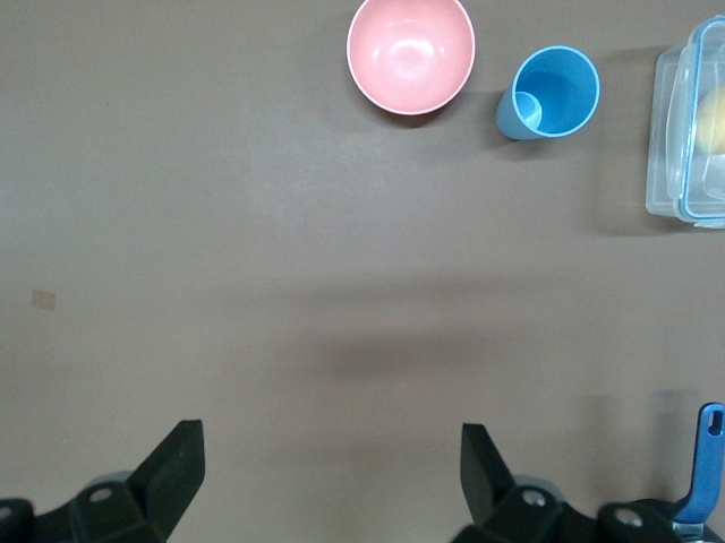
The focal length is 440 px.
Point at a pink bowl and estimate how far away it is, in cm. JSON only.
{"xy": [411, 48], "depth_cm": 49.7}
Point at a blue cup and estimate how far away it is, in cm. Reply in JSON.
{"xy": [549, 101], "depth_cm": 49.1}
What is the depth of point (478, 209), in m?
0.535
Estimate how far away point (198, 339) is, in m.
0.562
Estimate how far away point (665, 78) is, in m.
0.497
